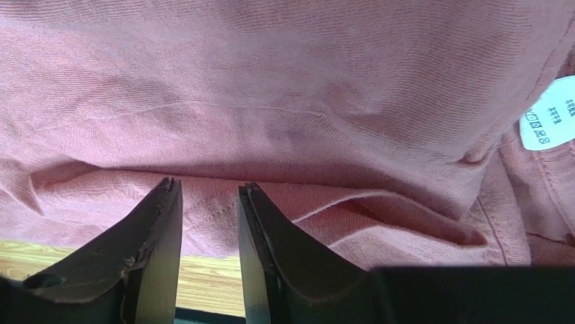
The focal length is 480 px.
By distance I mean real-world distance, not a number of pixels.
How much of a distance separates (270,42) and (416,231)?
0.077 metres

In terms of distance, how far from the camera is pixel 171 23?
0.115 meters

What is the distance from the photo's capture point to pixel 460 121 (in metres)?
0.120

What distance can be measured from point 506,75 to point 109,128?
11.9 centimetres

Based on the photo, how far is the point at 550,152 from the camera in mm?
156

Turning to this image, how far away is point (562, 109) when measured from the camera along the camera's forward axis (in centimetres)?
13.7

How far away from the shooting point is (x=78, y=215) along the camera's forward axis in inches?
8.19

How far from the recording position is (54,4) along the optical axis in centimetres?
11.4

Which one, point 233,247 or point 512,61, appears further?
point 233,247

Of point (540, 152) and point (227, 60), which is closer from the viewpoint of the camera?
point (227, 60)

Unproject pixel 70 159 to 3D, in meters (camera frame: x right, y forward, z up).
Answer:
(-0.088, 0.183, 0.001)

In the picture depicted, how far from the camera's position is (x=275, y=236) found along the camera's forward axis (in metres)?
0.097

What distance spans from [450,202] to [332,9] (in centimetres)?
7.5

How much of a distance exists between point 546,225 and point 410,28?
4.62 inches

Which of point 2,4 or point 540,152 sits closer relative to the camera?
point 2,4

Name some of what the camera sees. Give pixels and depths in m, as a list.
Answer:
- cloth (185,33): 0.118 m

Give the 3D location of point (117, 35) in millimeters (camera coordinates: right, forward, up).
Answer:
(-46, 122, 34)

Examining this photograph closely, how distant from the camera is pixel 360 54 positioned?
0.114 m
